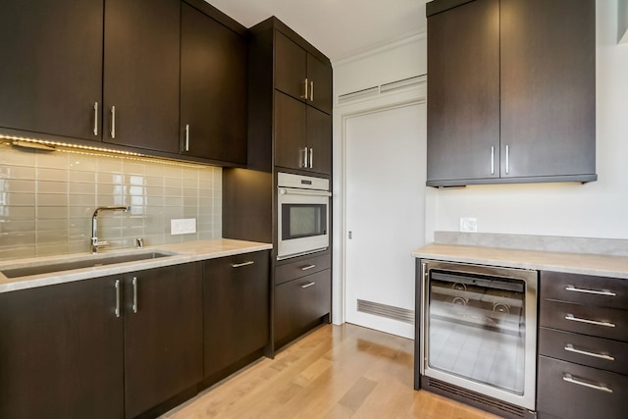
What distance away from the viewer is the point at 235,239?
2557 millimetres

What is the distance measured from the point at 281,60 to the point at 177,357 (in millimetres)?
2292

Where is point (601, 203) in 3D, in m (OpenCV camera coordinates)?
(1.87, -0.04, 1.88)

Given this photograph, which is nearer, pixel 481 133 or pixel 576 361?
pixel 576 361

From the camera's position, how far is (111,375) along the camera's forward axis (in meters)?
1.45

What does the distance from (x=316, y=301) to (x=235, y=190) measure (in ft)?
4.33

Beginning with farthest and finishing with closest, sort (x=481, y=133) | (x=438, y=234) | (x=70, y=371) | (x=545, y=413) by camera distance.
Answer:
(x=438, y=234), (x=481, y=133), (x=545, y=413), (x=70, y=371)

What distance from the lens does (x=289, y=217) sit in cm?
250

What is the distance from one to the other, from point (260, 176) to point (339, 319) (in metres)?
1.73

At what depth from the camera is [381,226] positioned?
289 cm

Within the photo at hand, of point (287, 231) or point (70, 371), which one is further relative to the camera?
point (287, 231)

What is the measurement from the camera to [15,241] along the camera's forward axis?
5.16 ft

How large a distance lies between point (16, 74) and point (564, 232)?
324cm

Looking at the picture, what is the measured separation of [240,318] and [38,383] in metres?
1.10

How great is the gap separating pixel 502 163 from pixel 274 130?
5.45 feet

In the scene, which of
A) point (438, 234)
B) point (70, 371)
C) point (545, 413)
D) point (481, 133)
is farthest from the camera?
point (438, 234)

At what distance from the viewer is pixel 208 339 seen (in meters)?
1.91

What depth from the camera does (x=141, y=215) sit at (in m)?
2.11

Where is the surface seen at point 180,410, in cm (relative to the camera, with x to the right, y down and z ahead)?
(-81, 122, 175)

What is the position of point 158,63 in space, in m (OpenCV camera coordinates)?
(-1.01, -0.95, 1.87)

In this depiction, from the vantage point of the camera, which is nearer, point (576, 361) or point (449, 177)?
point (576, 361)

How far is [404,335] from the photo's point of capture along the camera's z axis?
9.01 ft

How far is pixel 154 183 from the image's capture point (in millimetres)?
2188
